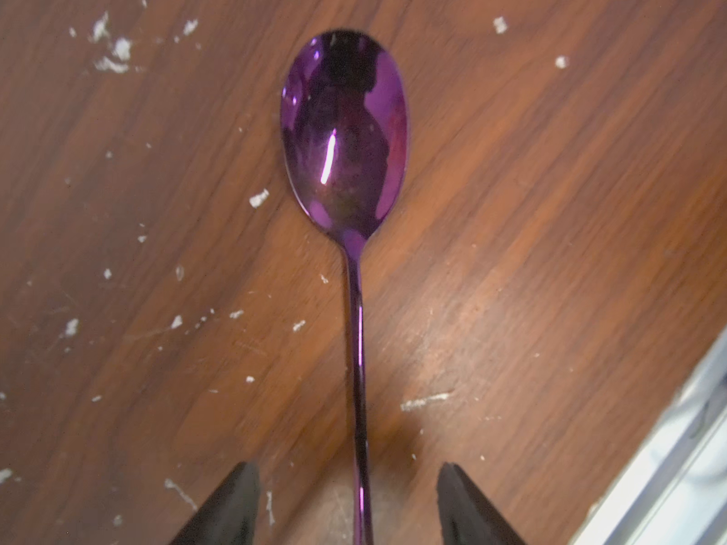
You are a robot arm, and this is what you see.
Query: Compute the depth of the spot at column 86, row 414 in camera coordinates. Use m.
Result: approx. 0.100 metres
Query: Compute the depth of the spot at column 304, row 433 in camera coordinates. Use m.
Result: approx. 0.107 metres
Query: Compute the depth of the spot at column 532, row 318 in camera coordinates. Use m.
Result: approx. 0.118 metres
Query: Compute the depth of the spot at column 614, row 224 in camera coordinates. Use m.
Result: approx. 0.122 metres
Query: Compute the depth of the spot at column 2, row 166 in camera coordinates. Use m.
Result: approx. 0.100 metres
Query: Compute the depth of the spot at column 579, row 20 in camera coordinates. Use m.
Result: approx. 0.121 metres
